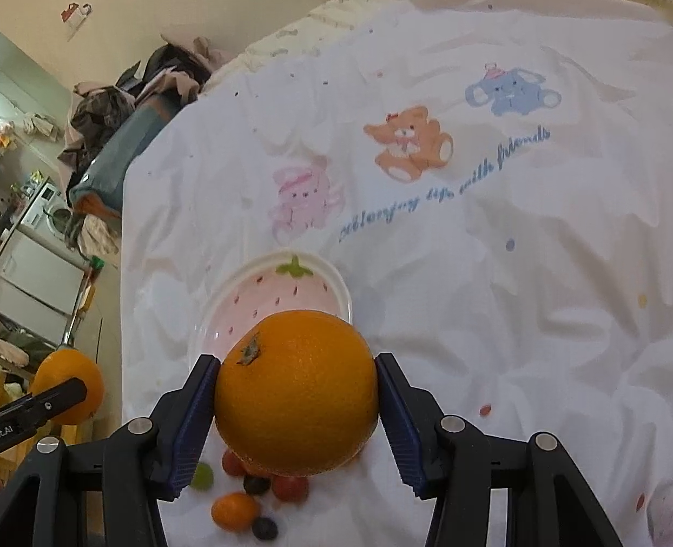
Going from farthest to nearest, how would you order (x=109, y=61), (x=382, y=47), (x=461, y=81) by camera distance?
(x=109, y=61), (x=382, y=47), (x=461, y=81)

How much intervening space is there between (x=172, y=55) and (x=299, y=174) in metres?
1.117

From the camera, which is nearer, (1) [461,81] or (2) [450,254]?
(2) [450,254]

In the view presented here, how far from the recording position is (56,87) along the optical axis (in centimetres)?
208.3

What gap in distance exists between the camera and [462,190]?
0.319 metres

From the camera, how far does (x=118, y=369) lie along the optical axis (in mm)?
1350

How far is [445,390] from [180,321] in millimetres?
342

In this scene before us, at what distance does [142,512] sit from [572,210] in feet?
1.034

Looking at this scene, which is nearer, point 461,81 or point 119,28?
point 461,81

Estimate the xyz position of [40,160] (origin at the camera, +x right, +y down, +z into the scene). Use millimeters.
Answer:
(-2586, -1034, 1954)

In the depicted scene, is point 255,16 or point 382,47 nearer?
point 382,47

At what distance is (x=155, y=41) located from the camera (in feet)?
3.603

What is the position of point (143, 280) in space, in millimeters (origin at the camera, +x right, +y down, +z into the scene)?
(-322, 11, 491)

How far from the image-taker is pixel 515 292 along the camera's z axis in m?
0.240

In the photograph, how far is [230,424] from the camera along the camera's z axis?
0.092m

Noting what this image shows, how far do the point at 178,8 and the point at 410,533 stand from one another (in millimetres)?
1778

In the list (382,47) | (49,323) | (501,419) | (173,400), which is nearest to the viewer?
(173,400)

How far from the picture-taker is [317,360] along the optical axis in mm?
96

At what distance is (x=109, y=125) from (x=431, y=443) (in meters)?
1.010

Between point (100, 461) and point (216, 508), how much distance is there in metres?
0.234

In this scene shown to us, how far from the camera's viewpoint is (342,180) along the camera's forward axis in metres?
0.415

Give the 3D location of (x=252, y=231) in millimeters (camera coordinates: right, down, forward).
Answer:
(-114, -58, 443)

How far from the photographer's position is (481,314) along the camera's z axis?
24.9 centimetres
